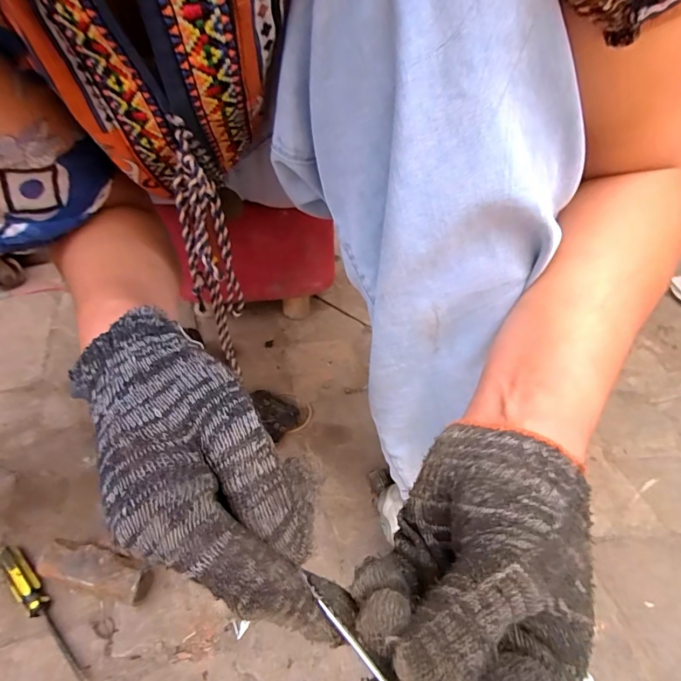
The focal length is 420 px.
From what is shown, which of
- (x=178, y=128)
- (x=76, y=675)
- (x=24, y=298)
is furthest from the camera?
(x=24, y=298)

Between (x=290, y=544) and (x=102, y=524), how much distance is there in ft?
1.316

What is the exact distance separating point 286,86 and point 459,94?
8.9 cm

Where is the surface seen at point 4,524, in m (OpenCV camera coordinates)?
(-0.376, 0.207, 0.431)

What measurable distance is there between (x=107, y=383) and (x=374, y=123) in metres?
0.167

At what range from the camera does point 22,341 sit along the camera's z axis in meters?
0.653

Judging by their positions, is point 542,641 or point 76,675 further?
point 76,675

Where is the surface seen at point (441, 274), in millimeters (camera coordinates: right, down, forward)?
(54, -35, 242)

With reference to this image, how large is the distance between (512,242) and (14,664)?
532 mm

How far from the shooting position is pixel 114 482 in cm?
14.4

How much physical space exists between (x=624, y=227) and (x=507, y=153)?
10.1 centimetres

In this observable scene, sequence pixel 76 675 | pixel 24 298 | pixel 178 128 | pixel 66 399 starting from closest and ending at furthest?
1. pixel 178 128
2. pixel 76 675
3. pixel 66 399
4. pixel 24 298

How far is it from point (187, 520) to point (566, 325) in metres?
0.199

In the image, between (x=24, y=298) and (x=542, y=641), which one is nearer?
(x=542, y=641)

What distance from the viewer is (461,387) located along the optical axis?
0.304 m

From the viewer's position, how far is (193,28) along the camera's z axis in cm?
19.2

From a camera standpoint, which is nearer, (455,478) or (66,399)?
(455,478)

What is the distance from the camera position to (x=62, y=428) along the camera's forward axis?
533mm

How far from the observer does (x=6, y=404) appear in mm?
556

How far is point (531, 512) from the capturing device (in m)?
0.155

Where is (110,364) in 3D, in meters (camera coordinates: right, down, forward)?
(-0.095, 0.010, 0.168)

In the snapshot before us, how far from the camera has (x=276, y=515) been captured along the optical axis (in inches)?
6.03

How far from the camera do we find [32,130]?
24.3 centimetres
